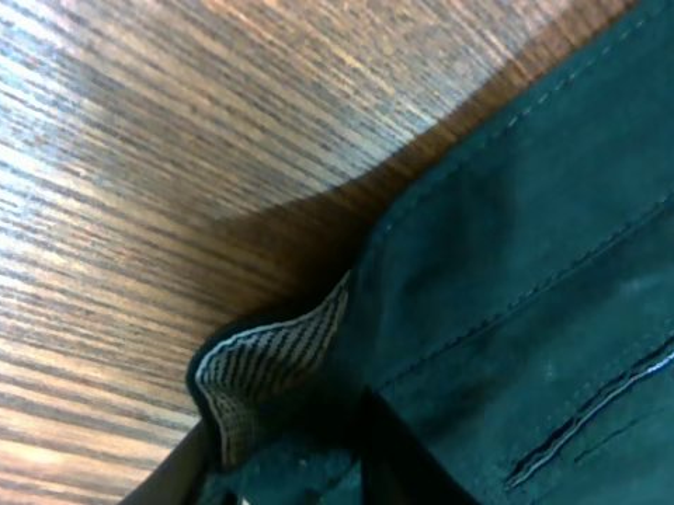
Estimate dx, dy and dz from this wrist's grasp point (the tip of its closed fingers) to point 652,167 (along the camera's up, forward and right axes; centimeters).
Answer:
(5.1, 0.0, 7.0)

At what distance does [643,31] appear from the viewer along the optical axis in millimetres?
79

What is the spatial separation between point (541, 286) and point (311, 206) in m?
0.056

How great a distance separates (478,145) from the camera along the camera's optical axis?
0.263 feet

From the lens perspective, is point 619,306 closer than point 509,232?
No

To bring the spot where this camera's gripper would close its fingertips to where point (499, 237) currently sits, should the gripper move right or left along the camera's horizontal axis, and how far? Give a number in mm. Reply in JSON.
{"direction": "right", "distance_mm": 39}

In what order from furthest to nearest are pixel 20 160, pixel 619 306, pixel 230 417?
pixel 619 306, pixel 230 417, pixel 20 160

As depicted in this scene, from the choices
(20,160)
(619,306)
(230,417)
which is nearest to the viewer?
(20,160)

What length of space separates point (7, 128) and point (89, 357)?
4.1 cm

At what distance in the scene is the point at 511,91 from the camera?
0.261 feet

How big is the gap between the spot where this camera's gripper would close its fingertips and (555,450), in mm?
83

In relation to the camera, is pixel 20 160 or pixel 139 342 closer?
pixel 20 160

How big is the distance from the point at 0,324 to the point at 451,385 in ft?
0.293

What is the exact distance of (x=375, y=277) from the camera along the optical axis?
8.5 centimetres

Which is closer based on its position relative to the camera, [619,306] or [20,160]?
[20,160]

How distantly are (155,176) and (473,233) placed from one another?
0.191ft

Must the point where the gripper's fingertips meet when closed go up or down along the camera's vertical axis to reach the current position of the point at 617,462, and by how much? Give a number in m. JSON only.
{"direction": "down", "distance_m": 0.033}

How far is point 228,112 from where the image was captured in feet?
0.216

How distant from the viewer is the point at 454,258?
0.295ft

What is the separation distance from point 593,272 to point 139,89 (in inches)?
3.86

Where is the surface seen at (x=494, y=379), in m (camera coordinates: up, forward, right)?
(-0.030, 0.109, 0.037)

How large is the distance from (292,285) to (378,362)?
0.025 meters

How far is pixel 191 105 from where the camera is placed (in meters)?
0.064

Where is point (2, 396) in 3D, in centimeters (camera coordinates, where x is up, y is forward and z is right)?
(-2.6, 7.7, -6.0)

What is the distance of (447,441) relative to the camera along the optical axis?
0.372 ft

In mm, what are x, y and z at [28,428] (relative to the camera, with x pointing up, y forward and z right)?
(-34, 82, -59)

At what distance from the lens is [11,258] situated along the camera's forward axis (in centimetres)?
6.6
